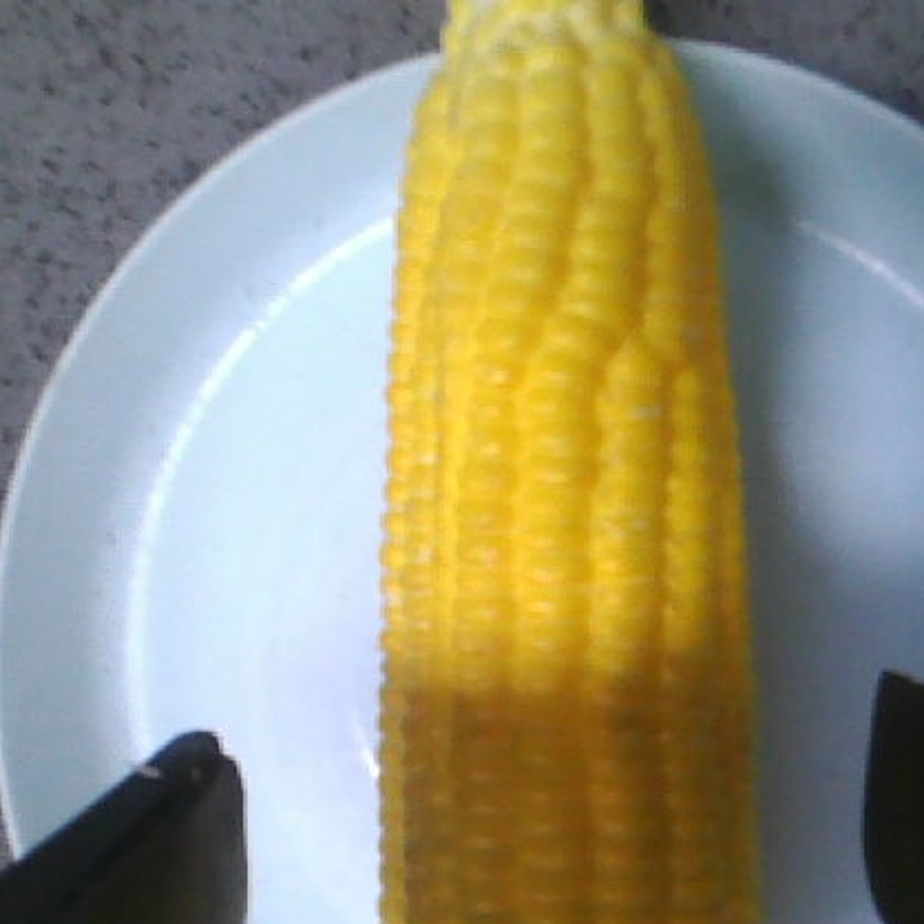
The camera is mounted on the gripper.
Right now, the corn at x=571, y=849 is 1.1 centimeters from the gripper tips.
